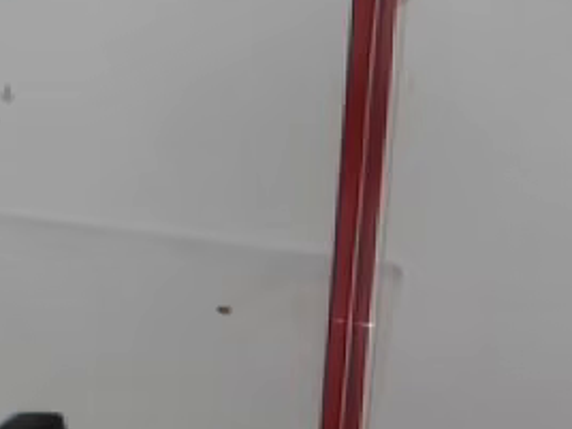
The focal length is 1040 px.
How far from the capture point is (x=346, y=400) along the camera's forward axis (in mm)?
265

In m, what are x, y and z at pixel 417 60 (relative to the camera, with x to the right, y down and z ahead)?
(0.031, -0.036, 0.245)

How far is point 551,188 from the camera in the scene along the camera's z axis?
0.251m

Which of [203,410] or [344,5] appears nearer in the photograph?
[344,5]

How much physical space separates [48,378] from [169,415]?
0.031 m

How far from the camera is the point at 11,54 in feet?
0.812

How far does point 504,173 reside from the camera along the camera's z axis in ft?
0.822

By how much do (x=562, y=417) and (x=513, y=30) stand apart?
100 millimetres

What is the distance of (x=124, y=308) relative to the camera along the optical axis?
0.261 metres

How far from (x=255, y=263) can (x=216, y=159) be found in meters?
0.028

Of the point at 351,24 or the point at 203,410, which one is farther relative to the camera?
the point at 203,410

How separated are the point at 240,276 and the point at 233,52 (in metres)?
0.055

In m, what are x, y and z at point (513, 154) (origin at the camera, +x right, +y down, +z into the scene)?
(0.055, -0.015, 0.249)

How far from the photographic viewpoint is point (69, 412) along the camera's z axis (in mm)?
268

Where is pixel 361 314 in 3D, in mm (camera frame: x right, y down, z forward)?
(19, 25, 260)

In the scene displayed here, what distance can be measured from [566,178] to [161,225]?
10.0 centimetres

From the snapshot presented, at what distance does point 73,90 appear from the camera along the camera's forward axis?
249 mm

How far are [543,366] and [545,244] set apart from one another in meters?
0.032

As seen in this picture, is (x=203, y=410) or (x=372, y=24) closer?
(x=372, y=24)

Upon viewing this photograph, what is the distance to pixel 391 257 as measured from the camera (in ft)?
0.840

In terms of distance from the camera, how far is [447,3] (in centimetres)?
24.2
